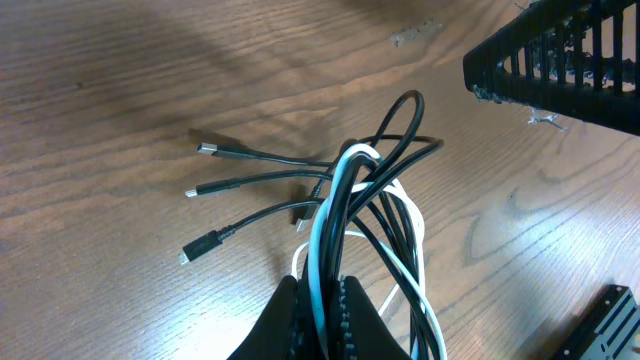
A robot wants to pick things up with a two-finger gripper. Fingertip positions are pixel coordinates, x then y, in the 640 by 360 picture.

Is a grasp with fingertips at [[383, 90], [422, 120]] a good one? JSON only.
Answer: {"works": true}

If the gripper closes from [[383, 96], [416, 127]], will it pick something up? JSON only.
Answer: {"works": true}

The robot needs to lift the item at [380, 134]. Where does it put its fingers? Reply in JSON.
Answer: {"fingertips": [[390, 104], [409, 121]]}

